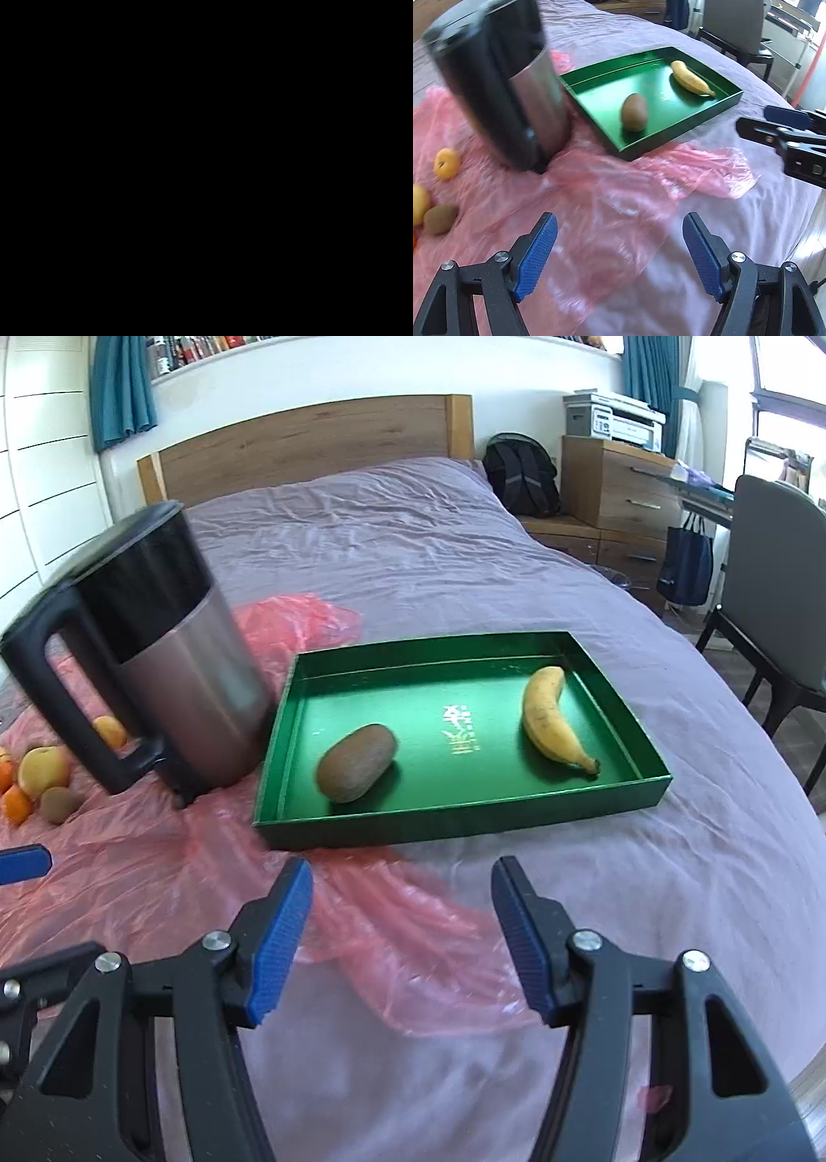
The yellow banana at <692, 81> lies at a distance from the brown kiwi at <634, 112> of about 156 mm.
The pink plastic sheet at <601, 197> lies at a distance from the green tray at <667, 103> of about 219 mm.
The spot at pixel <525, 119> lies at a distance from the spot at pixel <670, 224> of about 198 mm.
